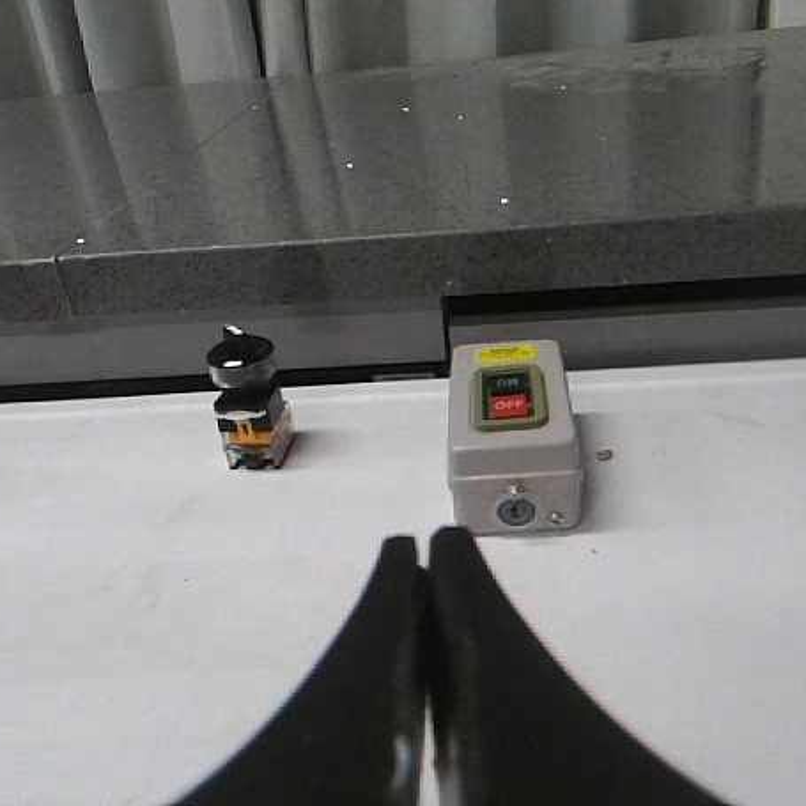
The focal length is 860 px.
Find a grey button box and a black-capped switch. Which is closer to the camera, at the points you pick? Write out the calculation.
Grey button box: pixel (512, 440), depth ≈ 37.3 cm
Black-capped switch: pixel (250, 404), depth ≈ 44.2 cm
Comparison: 37.3 < 44.2
Answer: grey button box
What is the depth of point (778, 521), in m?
0.378
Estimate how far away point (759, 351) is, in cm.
50.4
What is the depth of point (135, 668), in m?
0.346
